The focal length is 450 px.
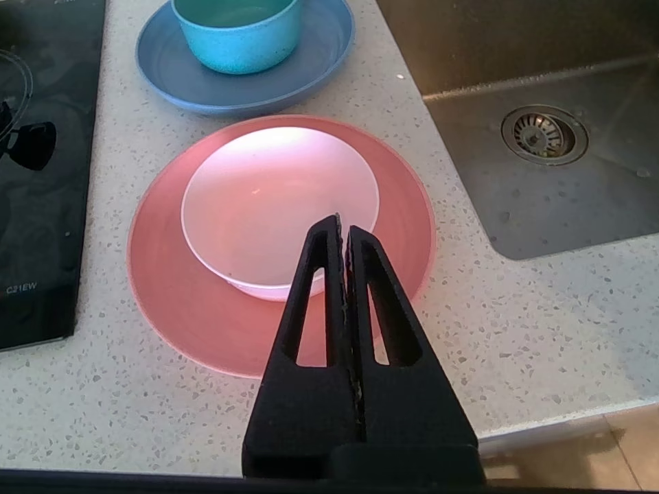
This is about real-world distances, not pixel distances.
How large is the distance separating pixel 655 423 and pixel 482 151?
17.65 inches

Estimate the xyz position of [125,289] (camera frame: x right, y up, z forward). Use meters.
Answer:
(-0.141, -0.029, 0.298)

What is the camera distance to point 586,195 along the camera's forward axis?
0.61 metres

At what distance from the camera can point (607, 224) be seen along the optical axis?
1.909 ft

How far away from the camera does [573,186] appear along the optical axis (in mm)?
615

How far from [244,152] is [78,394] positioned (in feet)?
0.61

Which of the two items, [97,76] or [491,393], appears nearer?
[491,393]

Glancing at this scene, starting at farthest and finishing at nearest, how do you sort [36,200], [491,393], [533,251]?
[533,251], [36,200], [491,393]

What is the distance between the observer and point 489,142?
661 millimetres

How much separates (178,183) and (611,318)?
0.29 m

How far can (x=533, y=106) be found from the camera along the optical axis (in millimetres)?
698

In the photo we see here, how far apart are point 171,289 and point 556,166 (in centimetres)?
56.2

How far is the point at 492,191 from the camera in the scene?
613mm

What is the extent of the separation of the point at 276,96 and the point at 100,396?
0.871 feet

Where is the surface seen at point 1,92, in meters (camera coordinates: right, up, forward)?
(-0.309, 0.146, 0.397)

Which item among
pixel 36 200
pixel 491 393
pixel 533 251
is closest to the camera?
pixel 491 393

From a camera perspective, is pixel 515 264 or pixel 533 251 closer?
pixel 515 264

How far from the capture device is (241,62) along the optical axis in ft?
1.24

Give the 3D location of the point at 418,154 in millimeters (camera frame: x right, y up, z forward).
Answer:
(69, 73, 358)

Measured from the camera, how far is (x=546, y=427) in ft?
0.84

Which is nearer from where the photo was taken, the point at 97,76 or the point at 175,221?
the point at 175,221

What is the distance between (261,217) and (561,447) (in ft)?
0.78

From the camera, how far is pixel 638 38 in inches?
28.08
